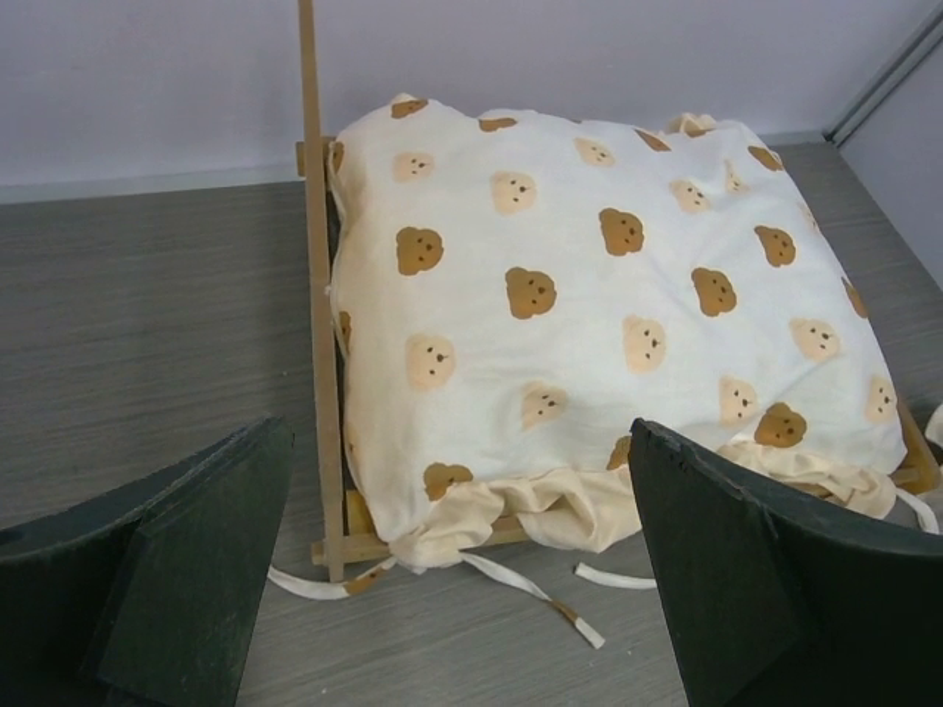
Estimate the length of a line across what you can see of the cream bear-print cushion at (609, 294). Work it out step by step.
Actual size ≈ 33.3 cm
Opposite edges: (592, 121), (634, 532)
Size in pixels = √((634 - 592)² + (532 - 121)²) = 413 px
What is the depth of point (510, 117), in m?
0.468
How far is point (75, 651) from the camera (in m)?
0.067
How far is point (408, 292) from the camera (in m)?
0.386
